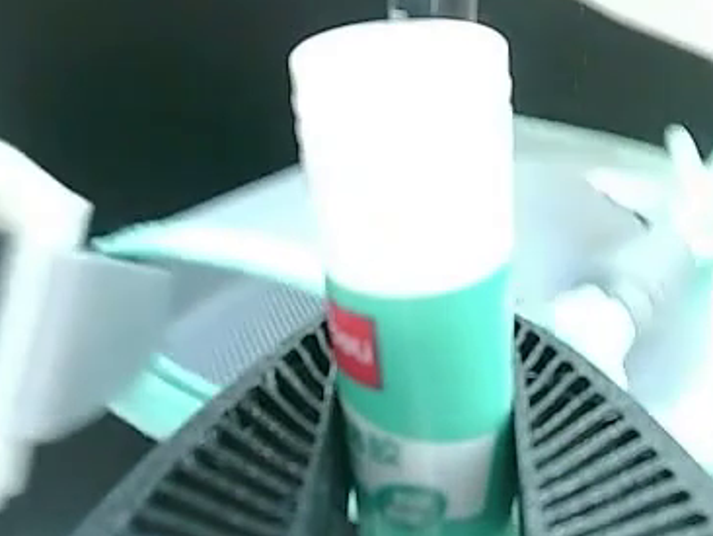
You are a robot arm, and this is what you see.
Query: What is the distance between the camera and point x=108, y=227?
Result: 45.1 centimeters
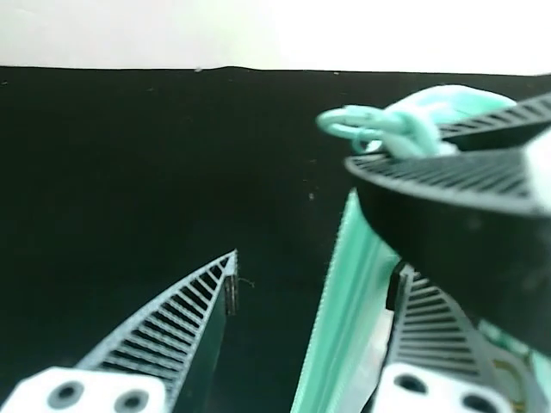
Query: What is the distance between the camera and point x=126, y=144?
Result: 45.4 centimeters
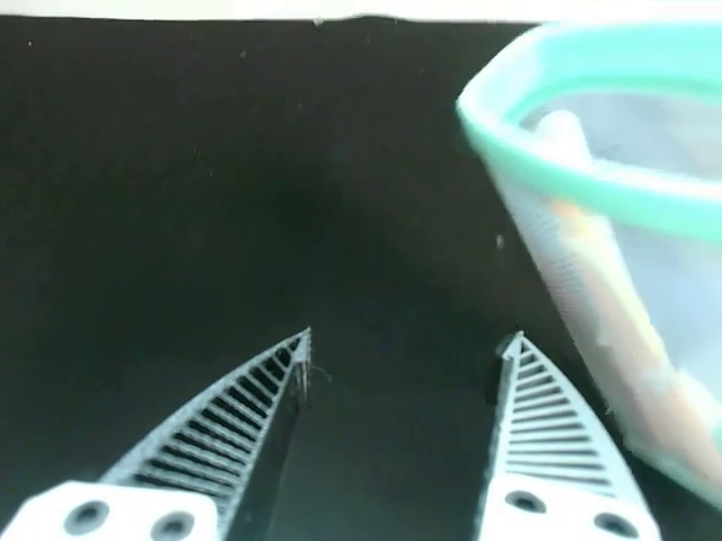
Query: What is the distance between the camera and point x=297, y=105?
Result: 38.1 centimeters
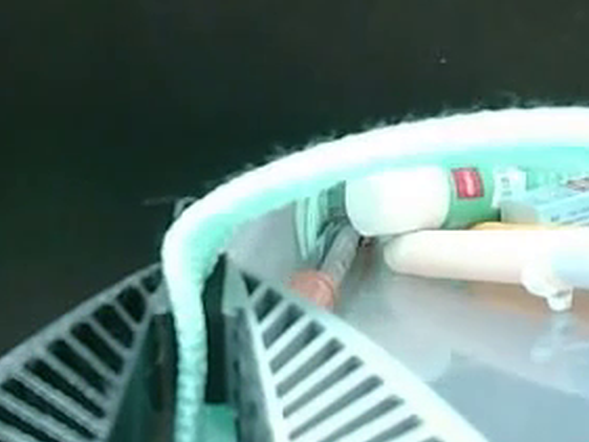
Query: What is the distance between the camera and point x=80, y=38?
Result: 32.1 centimeters
